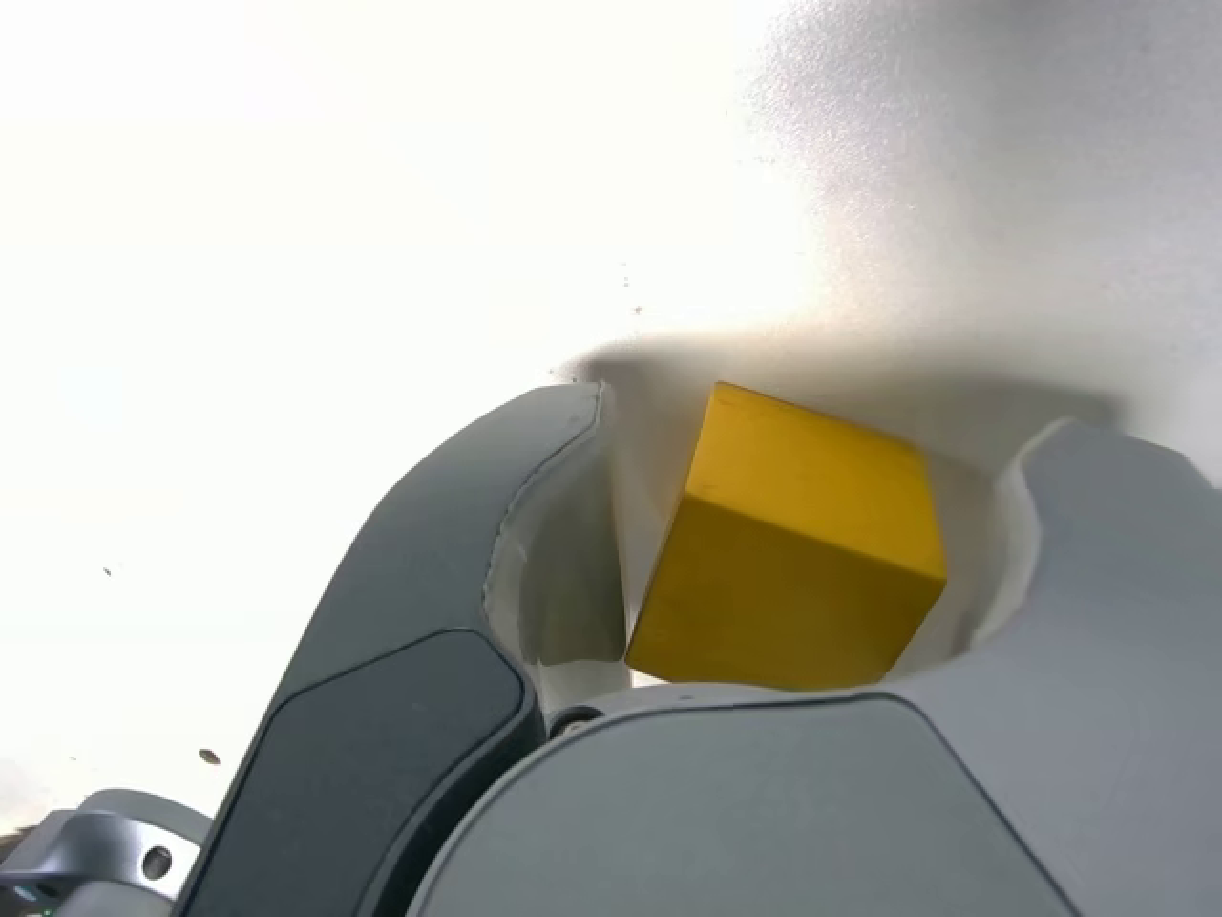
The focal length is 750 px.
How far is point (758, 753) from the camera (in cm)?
5.6
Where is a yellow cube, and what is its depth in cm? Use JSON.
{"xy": [795, 547], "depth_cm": 10.9}
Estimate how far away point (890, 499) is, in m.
0.121
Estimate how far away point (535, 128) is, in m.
0.125
